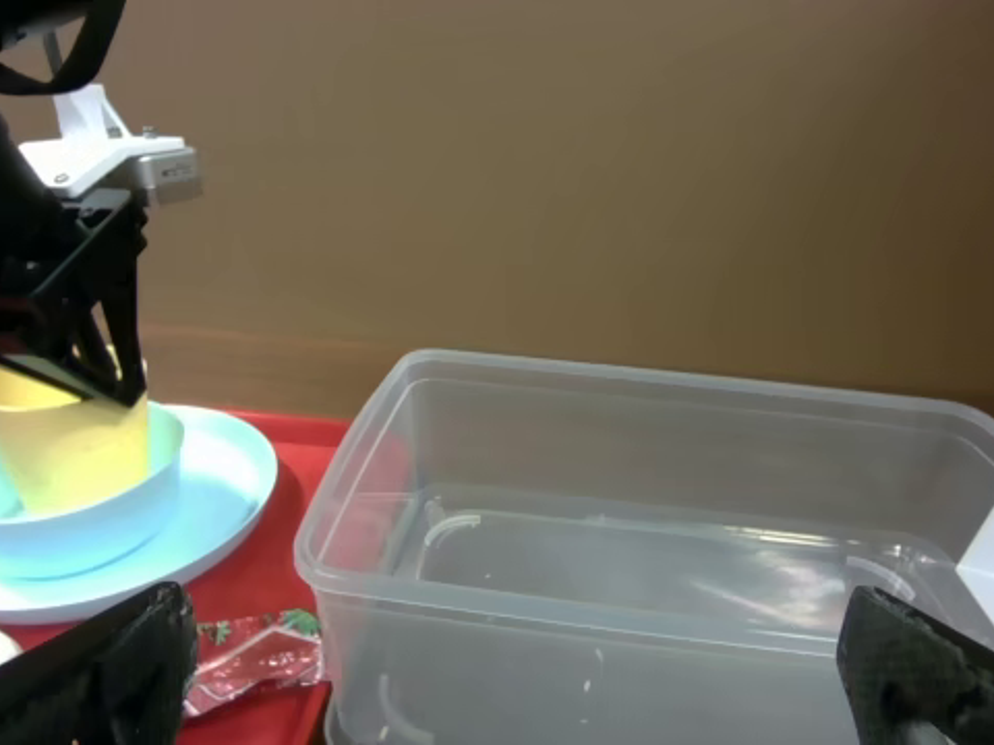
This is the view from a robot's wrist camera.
If this photo were printed across a two-page spread, which page would the pale blue bowl at x=34, y=547 be on, left or right?
left
Moving the red tray at x=255, y=586 the least distance sideways to touch a side border, which border, right or left, would it touch?
left
If you cut the picture in two and binned the half with the part of the light blue plate at x=226, y=458, which half, right or left, did you bin?
left
